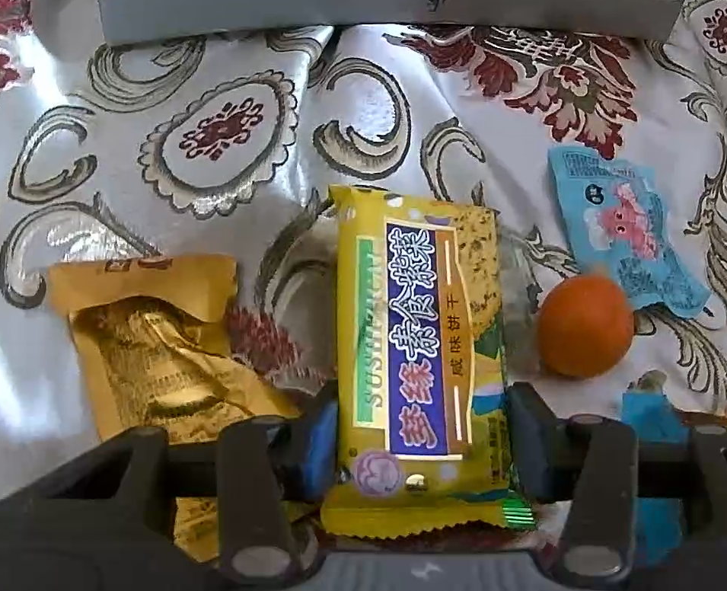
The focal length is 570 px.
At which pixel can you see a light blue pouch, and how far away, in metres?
(625, 225), 0.224 metres

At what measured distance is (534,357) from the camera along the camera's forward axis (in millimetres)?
190

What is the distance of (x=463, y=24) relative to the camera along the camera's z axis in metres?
0.28

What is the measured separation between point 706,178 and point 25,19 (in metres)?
0.37

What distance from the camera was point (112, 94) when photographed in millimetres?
237

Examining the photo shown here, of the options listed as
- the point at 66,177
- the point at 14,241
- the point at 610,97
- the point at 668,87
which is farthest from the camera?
the point at 668,87

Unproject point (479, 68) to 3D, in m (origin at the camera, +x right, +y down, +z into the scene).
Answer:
(0.055, -0.111, 0.257)

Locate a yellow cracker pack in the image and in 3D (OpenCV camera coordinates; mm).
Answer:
(419,332), at (15, 10, 150)

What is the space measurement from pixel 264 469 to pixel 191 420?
0.07m

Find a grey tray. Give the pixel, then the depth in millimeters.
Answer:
(384,1), 253 millimeters

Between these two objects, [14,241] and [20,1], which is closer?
[14,241]

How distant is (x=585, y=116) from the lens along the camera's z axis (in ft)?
0.84

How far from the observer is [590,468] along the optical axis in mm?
82

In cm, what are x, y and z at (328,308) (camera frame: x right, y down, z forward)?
(-1.2, 0.5, 18.9)

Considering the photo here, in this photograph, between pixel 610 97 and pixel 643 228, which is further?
pixel 610 97

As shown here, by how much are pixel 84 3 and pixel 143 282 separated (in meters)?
0.20

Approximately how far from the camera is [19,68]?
0.21 metres

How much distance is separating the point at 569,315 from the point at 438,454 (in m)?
0.08

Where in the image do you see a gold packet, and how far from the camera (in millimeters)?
(157, 341), 161 millimeters

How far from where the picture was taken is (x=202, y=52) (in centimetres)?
25.3

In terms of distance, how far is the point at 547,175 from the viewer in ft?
0.80
